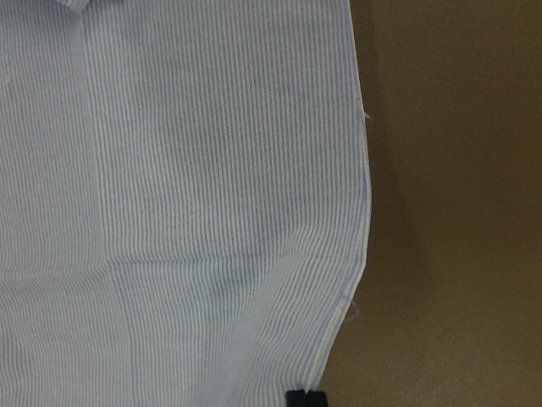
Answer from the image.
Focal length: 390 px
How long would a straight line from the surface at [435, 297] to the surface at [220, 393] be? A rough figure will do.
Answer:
12 centimeters.
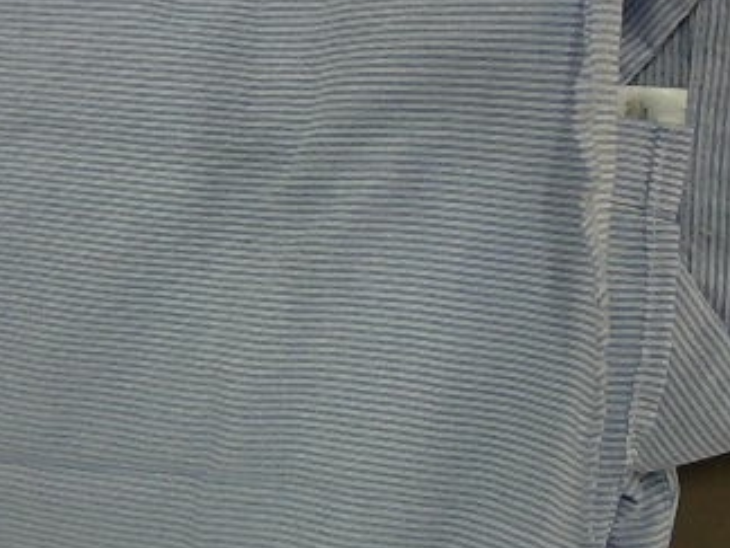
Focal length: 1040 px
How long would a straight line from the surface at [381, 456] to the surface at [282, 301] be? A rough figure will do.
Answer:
6 centimeters.
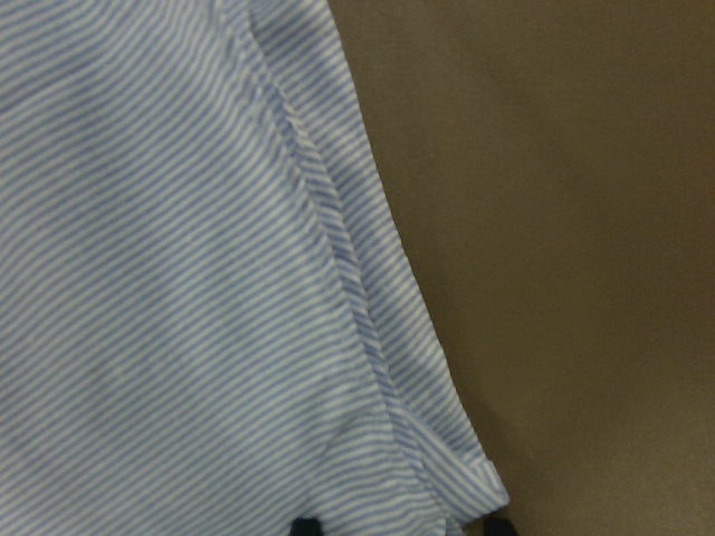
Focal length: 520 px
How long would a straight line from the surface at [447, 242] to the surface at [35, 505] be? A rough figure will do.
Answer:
13 centimeters.
